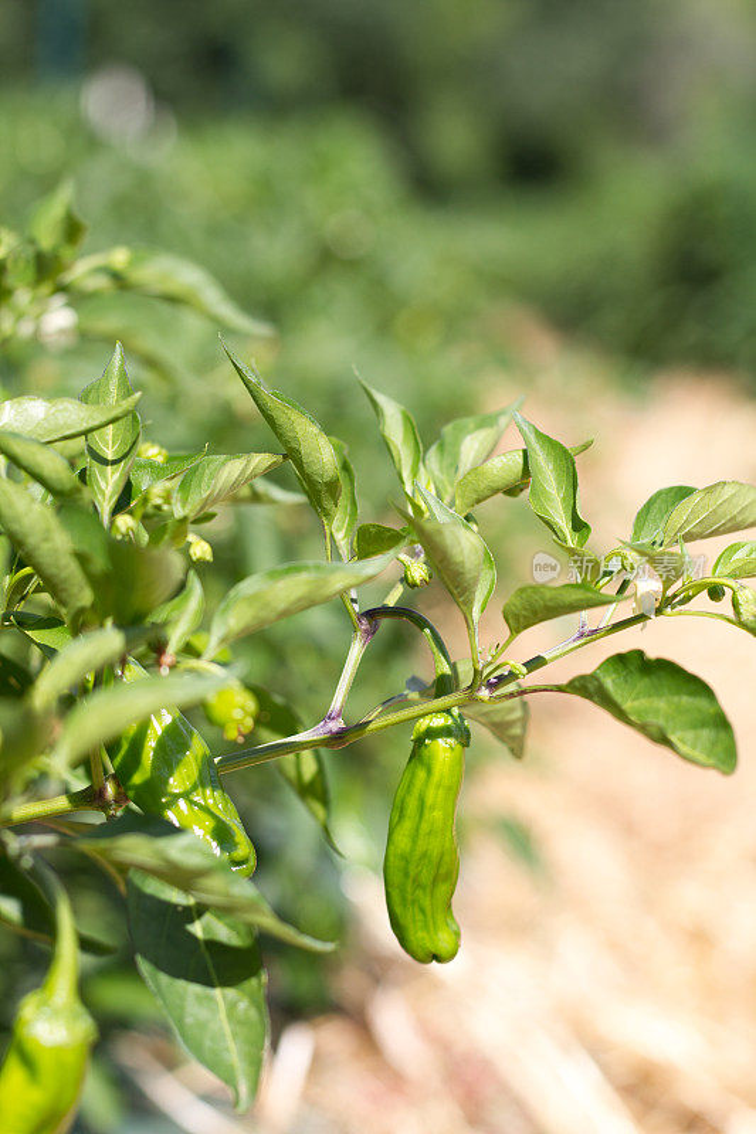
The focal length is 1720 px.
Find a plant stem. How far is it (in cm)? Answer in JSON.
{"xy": [412, 709], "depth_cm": 49.2}
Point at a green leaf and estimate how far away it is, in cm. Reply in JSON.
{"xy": [189, 872], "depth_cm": 41.9}
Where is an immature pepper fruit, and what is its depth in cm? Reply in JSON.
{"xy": [426, 839], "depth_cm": 55.3}
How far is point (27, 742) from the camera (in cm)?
40.0
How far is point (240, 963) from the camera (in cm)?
48.0
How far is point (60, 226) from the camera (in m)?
0.700
